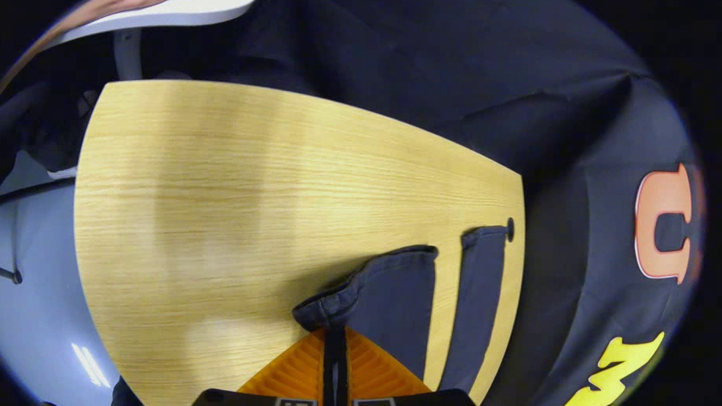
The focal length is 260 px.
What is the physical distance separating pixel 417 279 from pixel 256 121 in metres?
0.218

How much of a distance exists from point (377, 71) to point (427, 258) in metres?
0.643

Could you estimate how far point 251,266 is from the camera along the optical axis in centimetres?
14.8

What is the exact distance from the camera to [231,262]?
140mm

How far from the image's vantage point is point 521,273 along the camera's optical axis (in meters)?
0.493

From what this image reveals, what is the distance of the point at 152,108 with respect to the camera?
0.113m

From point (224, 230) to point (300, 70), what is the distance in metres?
0.823

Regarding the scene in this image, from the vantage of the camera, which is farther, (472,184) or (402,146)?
(472,184)

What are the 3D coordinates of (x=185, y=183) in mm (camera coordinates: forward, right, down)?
(127, -107, -17)

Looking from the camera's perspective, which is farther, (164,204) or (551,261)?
(551,261)

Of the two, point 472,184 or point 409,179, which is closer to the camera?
point 409,179

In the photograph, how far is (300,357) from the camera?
0.315 ft

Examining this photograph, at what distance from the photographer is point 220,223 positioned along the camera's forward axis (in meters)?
0.139

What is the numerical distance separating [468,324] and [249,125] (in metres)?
0.409

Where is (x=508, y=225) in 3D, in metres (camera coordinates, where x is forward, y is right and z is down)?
(0.415, 0.281, 0.038)

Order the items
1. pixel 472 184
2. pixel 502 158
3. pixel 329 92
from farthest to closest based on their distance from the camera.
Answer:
pixel 329 92
pixel 502 158
pixel 472 184

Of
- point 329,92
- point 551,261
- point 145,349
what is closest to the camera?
point 145,349

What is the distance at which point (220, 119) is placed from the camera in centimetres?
14.3

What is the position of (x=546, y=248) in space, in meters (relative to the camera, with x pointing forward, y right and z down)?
(0.496, 0.472, 0.110)

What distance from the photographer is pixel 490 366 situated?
441 mm

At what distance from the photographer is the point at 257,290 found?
0.486ft

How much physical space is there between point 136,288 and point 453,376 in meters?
0.471

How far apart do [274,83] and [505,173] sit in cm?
76.0
